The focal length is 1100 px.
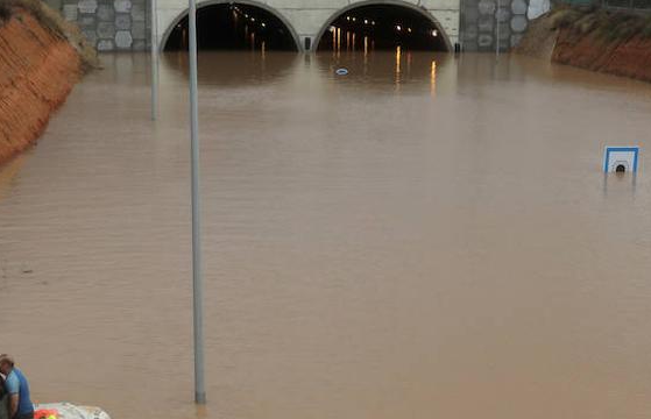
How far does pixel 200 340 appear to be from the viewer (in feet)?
46.1

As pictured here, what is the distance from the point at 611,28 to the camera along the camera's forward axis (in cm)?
7416

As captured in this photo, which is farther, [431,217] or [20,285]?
[431,217]

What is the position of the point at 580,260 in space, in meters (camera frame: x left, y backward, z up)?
(-5.17, -22.42, -1.05)

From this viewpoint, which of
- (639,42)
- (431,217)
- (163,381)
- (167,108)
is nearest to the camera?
(163,381)

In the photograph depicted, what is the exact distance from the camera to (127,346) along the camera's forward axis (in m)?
16.6

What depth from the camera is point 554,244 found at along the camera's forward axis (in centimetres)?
2367

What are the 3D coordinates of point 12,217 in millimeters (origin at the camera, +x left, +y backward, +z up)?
(7380, -25878, -192)

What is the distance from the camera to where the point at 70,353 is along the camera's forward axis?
1623 centimetres

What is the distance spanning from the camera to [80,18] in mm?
78571

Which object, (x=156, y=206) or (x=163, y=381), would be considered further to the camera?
(x=156, y=206)

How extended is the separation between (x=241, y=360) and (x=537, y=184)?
54.9ft

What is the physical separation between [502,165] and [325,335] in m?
18.0

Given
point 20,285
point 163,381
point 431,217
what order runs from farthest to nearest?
point 431,217, point 20,285, point 163,381

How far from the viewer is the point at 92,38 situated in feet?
258

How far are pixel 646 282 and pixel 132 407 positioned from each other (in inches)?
431

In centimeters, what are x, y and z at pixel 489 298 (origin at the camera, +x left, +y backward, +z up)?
(-292, -1957, -160)

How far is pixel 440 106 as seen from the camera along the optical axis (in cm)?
5184

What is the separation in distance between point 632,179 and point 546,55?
50.0 metres

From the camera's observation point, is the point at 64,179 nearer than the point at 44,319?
No

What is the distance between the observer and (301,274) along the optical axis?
20952mm

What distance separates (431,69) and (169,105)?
96.5ft

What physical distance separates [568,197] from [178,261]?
39.5 feet
